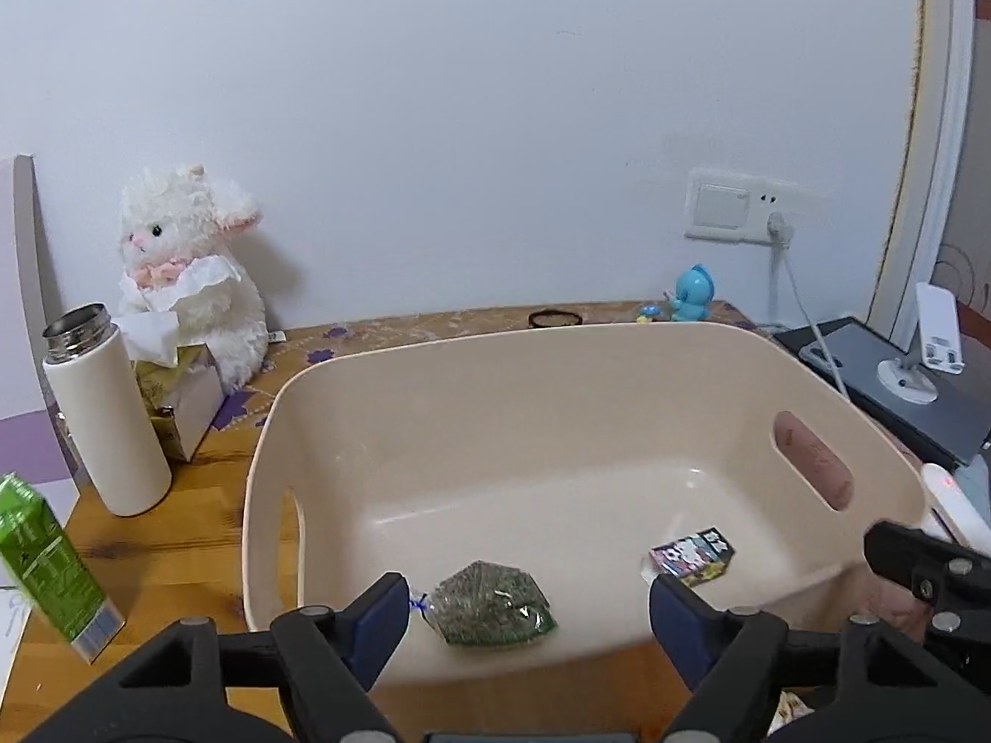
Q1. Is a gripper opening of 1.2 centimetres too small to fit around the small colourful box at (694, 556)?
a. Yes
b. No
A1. a.

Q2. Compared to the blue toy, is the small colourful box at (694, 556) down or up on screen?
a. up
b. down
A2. b.

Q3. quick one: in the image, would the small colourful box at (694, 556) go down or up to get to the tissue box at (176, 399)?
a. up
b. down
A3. a.

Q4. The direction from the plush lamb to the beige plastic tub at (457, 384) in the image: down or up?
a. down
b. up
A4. a.

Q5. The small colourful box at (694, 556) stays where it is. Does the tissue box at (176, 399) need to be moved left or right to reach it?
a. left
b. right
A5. b.

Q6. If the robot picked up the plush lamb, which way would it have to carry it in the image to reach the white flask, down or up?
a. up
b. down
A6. b.

